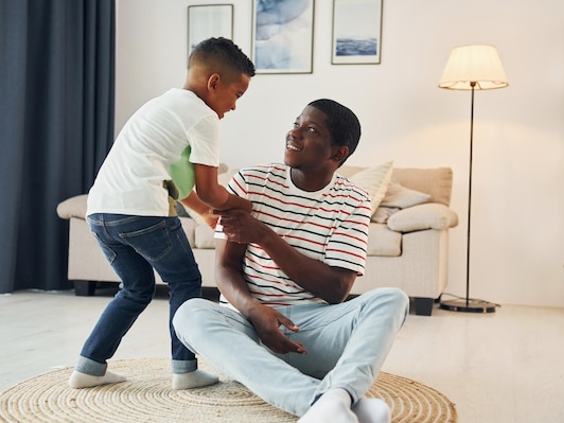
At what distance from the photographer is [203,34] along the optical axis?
5100 millimetres

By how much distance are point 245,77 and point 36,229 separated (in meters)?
2.74

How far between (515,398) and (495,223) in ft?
8.56

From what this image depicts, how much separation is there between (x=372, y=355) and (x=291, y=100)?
136 inches

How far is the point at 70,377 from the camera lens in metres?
2.14

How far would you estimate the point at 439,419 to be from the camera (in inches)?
76.0

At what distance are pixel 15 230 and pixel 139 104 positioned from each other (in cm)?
133

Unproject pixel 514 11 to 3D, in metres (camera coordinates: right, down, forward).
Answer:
(1.32, -1.14, 4.67)

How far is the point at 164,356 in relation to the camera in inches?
105

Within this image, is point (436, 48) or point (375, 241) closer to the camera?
point (375, 241)

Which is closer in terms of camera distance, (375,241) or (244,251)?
(244,251)

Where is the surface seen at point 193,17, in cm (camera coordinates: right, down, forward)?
(-56, -122, 512)

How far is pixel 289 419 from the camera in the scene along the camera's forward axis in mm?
1870

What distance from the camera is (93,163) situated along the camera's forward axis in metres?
4.96

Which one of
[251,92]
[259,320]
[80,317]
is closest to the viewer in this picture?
[259,320]

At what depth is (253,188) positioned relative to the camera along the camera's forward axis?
211 centimetres

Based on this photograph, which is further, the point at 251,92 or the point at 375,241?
the point at 251,92

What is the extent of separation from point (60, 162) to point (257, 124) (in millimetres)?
1215

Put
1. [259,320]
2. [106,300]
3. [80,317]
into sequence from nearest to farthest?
[259,320], [80,317], [106,300]

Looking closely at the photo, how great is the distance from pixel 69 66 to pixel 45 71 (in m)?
0.21

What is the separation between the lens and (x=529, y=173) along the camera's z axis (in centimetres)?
466

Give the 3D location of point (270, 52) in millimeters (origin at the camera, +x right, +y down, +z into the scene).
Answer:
(-68, -972, 4996)

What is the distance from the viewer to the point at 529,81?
15.3 ft
